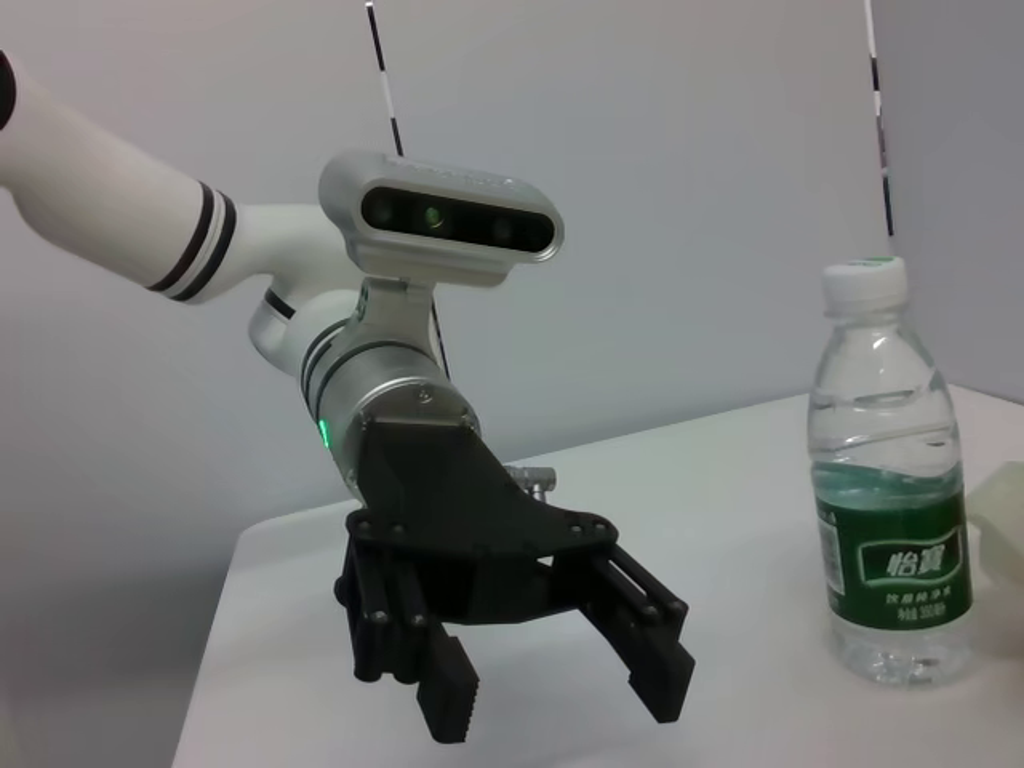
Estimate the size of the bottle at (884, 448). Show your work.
Real size ≈ 17.7 cm
Endpoints: (864, 261), (909, 683)
Size in the image = √((909 − 864)² + (683 − 261)²) = 424 px
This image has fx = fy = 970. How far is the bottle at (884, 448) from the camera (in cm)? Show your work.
Distance = focal length × real size / size in the image = 970 × 17.7 / 424 = 40.5 cm
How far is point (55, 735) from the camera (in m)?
0.833
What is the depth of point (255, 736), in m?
0.470
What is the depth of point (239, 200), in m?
0.772
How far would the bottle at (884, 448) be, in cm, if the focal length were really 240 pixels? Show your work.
Distance = focal length × real size / size in the image = 240 × 17.7 / 424 = 10.0 cm
